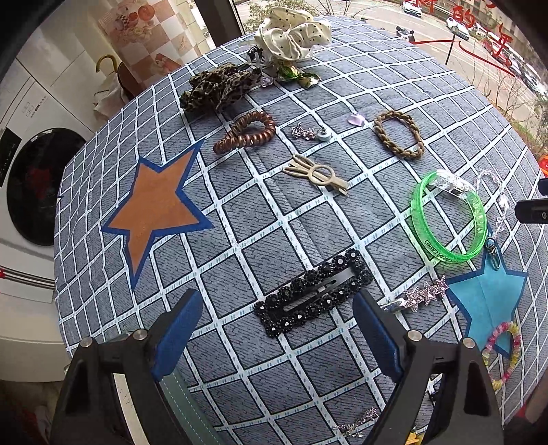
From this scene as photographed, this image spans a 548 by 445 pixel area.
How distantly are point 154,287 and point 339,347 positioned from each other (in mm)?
158

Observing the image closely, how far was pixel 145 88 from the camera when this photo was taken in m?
0.413

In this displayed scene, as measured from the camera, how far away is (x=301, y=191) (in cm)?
15.8

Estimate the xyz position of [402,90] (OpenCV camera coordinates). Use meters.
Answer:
(0.151, -0.172, 0.175)

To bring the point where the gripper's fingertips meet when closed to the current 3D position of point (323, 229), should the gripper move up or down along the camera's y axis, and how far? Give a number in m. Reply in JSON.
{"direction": "up", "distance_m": 0.038}

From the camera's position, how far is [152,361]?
0.056 metres

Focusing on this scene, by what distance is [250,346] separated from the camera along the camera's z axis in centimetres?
13.5

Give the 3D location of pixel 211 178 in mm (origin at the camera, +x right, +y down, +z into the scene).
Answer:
(-58, -49, 178)

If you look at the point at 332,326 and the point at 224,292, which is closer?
the point at 332,326

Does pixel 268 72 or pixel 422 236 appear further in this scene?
pixel 268 72

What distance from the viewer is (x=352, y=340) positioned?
0.402 feet

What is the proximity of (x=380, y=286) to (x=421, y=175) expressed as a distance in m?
0.103

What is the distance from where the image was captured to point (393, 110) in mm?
162

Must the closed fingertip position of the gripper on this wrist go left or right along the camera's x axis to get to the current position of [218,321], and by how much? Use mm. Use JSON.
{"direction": "left", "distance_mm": 43}

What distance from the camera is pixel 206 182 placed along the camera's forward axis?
7.02 inches

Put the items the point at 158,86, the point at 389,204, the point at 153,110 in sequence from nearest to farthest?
the point at 389,204 < the point at 153,110 < the point at 158,86

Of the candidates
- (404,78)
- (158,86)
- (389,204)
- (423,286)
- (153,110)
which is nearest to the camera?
(423,286)

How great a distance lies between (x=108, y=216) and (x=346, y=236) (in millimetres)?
263

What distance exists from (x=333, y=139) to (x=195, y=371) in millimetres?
227

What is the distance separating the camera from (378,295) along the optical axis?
0.420 ft

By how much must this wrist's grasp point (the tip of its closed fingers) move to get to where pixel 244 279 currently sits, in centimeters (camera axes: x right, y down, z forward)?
(-2.3, -0.1, 1.9)

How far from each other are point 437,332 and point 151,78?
2.387ft

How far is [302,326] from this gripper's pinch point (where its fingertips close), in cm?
3.3

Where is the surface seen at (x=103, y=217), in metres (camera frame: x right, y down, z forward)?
(-0.217, -0.021, 0.201)

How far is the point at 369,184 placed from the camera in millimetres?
151

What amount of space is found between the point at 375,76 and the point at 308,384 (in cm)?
32.8

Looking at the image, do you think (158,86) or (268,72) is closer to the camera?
(268,72)
